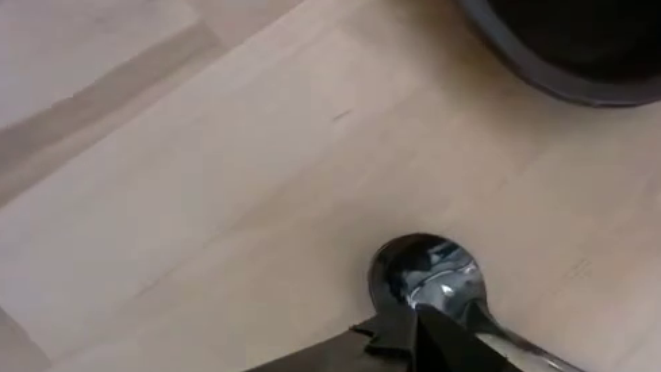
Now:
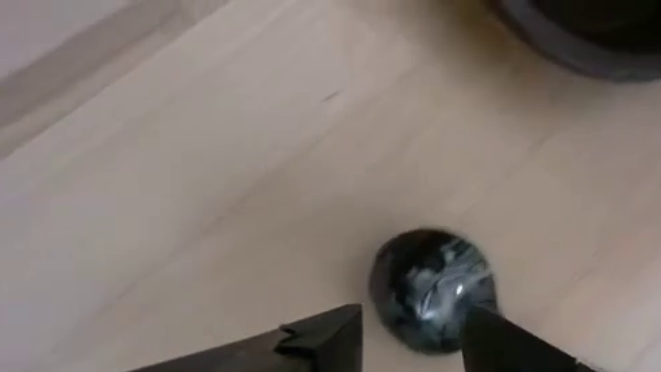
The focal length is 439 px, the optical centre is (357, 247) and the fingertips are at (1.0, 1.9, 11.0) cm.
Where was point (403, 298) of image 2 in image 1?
[398, 291]
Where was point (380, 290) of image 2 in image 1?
[377, 284]
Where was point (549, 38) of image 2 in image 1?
[534, 69]
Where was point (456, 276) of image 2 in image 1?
[442, 274]
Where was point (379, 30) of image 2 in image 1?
[383, 59]
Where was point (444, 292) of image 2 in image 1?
[433, 289]
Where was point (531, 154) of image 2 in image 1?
[521, 170]
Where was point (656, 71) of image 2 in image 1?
[633, 99]
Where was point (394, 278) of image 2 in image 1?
[388, 275]
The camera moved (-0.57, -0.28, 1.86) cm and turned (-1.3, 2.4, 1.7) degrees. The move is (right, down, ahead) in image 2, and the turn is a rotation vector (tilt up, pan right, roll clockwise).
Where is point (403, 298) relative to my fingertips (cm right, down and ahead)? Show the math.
Same point in image 1: (398, 291)
Lens distortion: small
Corrected for the turn = (398, 291) rotated by (1.3, -2.4, -1.7) degrees = (381, 280)
Disparity in x = 381 - 403 = -22 px
Pixels from centre = 381 - 357 = 24 px
Depth = (focal length * move right - pixels from centre * move ahead) / disparity = (439 * (-0.57) - 24 * 1.86) / (-22) = (-250.23 - 44.64) / (-22) = -294.87 / (-22) = 13.4 cm
Right of the camera = (x - centre x) * depth / focal length = (403 - 357) * 13.4 / 439 = 1.4 cm
Down from the camera = (y - centre y) * depth / focal length = (298 - 247) * 13.4 / 439 = 1.6 cm
From the fingertips = (right, down, depth) - fingertips = (1.4, 1.6, 13.4) - (1.0, 1.9, 11.0) = (0.4, -0.3, 2.4) cm
Would closing now pinch that exact spot? no
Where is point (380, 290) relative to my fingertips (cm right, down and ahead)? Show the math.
Same point in image 1: (377, 284)
Lens distortion: small
Corrected for the turn = (377, 284) rotated by (1.3, -2.4, -1.7) degrees = (360, 274)
Disparity in x = 360 - 380 = -20 px
Pixels from centre = 360 - 357 = 3 px
Depth = (focal length * move right - pixels from centre * move ahead) / disparity = (439 * (-0.57) - 3 * 1.86) / (-20) = (-250.23 - 5.58) / (-20) = -255.81 / (-20) = 12.8 cm
Right of the camera = (x - centre x) * depth / focal length = (380 - 357) * 12.8 / 439 = 0.7 cm
Down from the camera = (y - centre y) * depth / focal length = (290 - 247) * 12.8 / 439 = 1.3 cm
From the fingertips = (right, down, depth) - fingertips = (0.7, 1.3, 12.8) - (1.0, 1.9, 11.0) = (-0.3, -0.6, 1.8) cm
Would closing now pinch that exact spot? no
